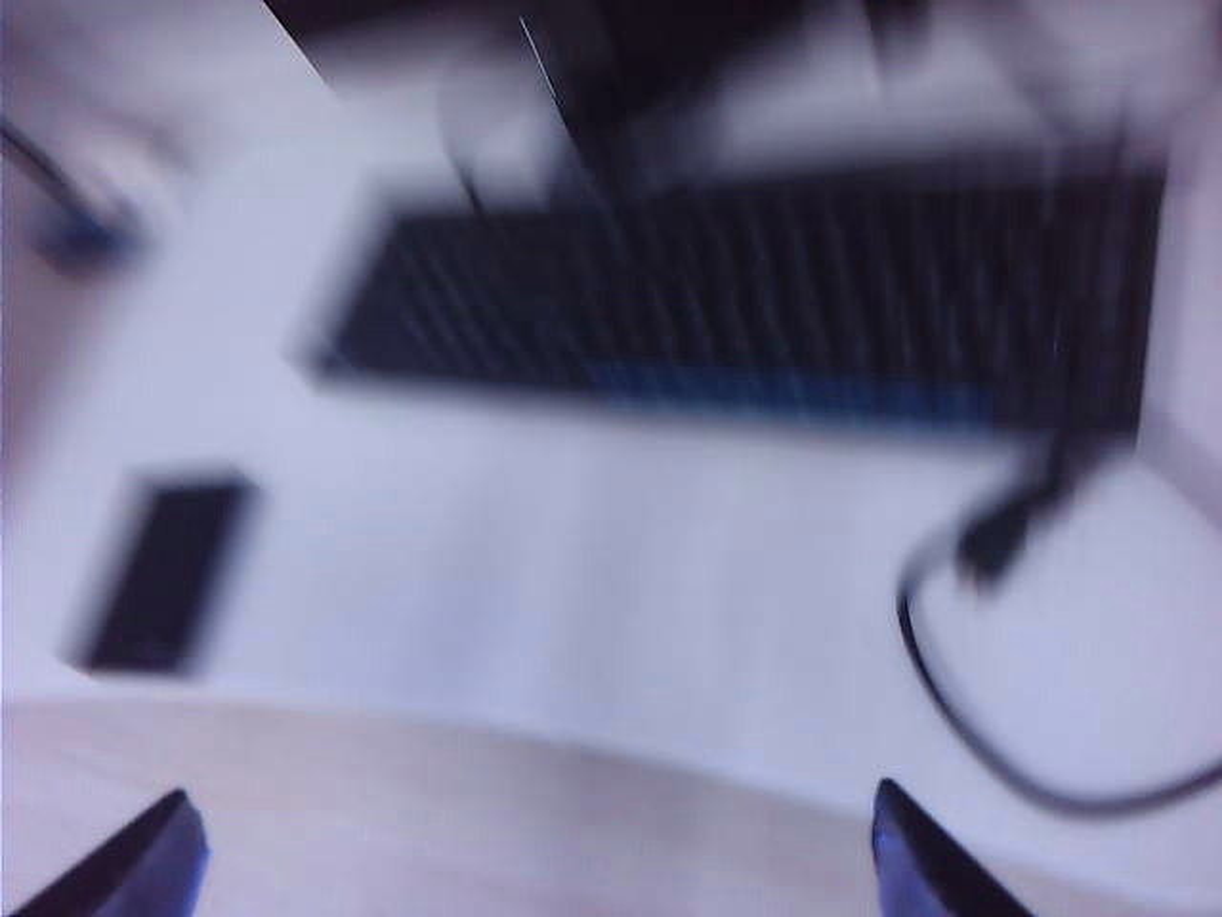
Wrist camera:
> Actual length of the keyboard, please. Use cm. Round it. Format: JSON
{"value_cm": 43}
